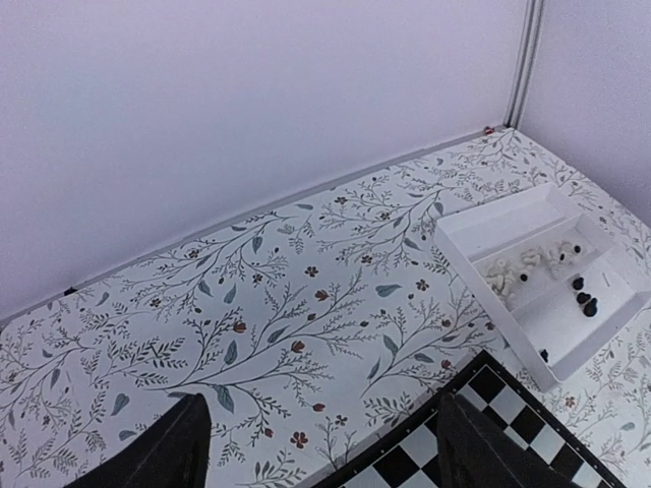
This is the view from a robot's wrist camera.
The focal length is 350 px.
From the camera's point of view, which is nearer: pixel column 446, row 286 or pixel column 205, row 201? The closer one is pixel column 446, row 286.
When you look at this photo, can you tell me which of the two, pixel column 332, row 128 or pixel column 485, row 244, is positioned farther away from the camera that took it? It's pixel column 332, row 128.
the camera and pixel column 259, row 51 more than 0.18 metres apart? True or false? True.
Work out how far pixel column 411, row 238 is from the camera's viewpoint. It's roughly 0.478 metres from the lens.
